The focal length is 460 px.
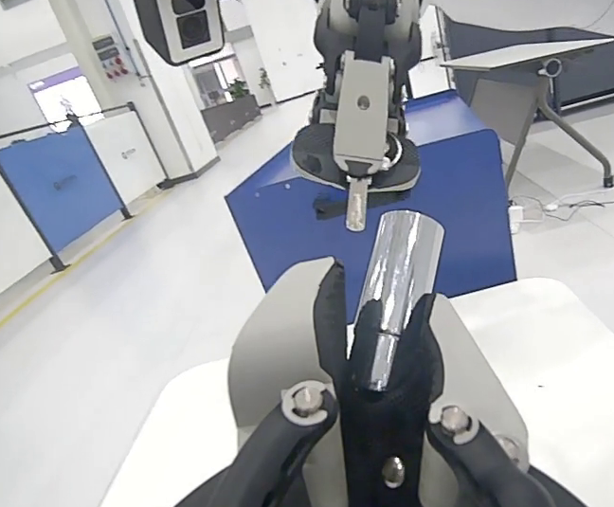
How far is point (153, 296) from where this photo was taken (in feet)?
9.658

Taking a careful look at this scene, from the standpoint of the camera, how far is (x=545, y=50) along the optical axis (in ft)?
7.356

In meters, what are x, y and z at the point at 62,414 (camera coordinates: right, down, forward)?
(-1.020, 0.672, 1.979)

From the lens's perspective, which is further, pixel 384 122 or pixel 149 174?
pixel 149 174

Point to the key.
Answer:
[354, 209]

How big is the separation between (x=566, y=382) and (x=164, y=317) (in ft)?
7.896

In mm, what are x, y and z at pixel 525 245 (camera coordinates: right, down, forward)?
(1016, -45, 2010)

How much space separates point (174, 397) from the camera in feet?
2.157

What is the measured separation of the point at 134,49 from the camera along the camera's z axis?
5.853 meters

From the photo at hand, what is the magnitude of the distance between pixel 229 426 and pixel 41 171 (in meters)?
4.566

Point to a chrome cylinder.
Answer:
(399, 270)

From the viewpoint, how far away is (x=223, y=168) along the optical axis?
649.9 cm

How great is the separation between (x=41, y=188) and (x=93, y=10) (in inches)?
94.89

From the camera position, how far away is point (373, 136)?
0.196 metres

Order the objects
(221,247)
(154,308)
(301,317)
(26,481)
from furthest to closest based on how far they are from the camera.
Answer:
(221,247) → (154,308) → (26,481) → (301,317)

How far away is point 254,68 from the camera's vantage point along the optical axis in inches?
294.11

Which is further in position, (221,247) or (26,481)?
(221,247)

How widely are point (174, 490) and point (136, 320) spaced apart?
2.326 metres

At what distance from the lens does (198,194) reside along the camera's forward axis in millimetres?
5494
